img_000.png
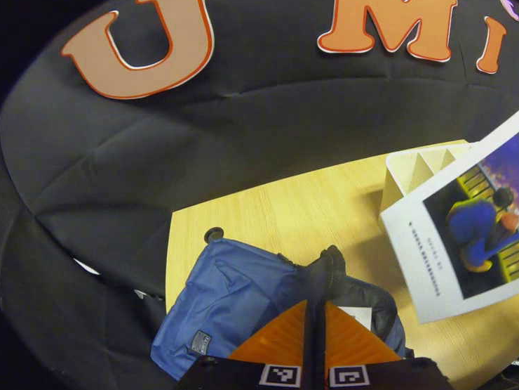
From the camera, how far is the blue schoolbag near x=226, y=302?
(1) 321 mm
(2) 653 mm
1
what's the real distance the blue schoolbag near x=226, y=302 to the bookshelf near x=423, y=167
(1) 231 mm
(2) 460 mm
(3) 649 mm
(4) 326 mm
2
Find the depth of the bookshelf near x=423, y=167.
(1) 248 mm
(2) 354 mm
2
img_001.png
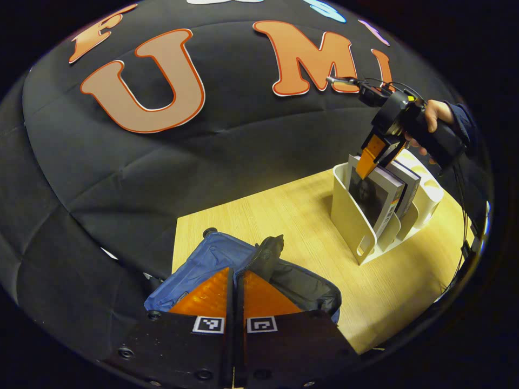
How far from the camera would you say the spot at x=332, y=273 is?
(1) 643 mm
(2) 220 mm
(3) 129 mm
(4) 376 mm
4
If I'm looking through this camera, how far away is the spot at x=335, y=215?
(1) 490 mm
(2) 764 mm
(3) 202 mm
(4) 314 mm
1
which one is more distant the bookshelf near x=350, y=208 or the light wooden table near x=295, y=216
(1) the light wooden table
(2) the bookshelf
1
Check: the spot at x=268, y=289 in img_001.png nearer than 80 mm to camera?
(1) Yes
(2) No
2
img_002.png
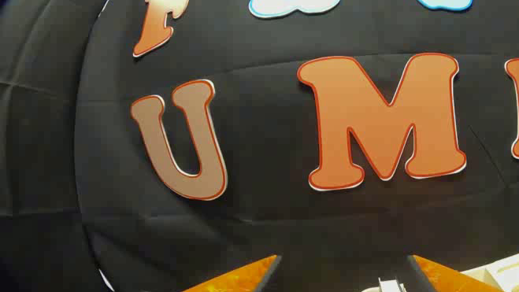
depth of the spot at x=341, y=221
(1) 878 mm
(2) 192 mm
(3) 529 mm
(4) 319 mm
3
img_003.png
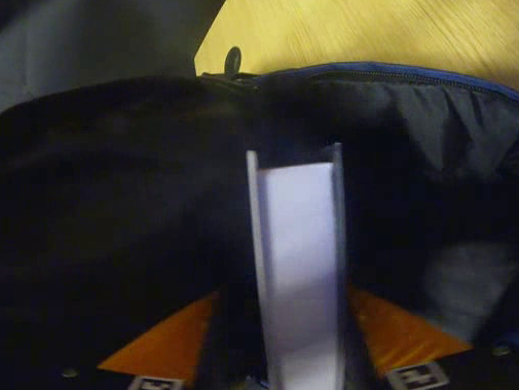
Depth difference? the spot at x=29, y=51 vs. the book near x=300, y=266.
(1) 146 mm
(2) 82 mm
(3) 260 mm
3
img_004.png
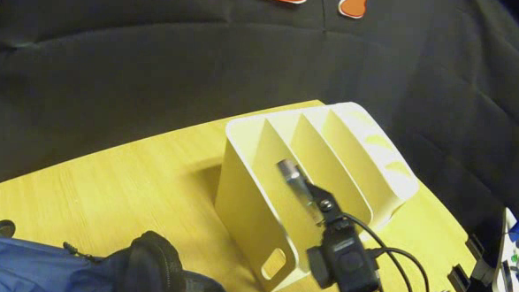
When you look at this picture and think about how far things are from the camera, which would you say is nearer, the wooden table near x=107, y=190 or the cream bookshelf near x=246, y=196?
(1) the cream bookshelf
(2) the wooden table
1
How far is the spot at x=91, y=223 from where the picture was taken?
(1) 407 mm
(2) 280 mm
1
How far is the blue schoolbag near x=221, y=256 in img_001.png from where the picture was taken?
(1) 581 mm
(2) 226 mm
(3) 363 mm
3
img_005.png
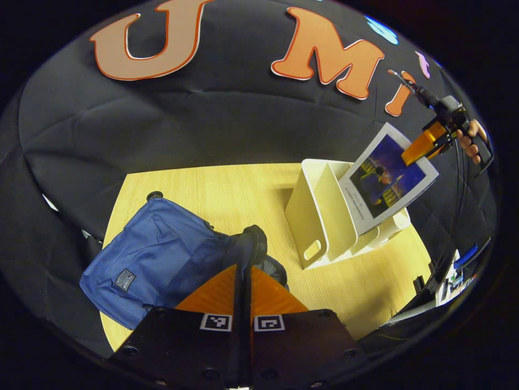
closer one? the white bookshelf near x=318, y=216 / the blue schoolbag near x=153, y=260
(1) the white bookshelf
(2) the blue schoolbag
2
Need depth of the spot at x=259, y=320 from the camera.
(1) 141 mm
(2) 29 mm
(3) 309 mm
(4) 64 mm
4
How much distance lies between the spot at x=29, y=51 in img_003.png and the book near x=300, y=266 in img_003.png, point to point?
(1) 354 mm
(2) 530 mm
2
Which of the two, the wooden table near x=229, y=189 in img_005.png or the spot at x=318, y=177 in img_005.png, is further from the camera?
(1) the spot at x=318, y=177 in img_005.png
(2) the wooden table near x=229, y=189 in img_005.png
2
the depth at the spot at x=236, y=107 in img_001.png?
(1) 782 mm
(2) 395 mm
2
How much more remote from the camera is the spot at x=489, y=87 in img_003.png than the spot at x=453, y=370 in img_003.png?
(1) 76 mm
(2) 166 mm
1
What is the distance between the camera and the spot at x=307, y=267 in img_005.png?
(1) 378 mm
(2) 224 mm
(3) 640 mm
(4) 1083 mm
1
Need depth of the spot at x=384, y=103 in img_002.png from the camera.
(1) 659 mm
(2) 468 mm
2
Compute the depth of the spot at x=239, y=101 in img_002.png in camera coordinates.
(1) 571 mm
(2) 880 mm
1
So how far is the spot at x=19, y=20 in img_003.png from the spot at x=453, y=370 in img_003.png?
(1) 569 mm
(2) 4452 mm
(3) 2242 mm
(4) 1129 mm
1
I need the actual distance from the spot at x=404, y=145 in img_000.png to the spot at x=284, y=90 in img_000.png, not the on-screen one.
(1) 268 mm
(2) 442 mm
2
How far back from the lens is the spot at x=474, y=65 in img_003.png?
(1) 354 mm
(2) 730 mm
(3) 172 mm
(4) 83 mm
3
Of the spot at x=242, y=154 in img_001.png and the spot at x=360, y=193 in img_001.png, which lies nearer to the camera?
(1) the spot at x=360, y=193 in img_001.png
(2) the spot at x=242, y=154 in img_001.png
1
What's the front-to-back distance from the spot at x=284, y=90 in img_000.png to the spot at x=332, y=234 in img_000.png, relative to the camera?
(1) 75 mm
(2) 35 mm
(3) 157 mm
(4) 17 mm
1
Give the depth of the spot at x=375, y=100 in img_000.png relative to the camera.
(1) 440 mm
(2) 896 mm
1
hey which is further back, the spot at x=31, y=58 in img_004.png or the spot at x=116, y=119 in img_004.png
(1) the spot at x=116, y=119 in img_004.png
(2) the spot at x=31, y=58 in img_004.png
1
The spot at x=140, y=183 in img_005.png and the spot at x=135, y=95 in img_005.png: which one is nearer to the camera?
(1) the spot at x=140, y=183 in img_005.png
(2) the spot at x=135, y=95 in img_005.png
2
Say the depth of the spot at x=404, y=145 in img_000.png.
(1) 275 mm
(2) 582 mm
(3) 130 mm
2
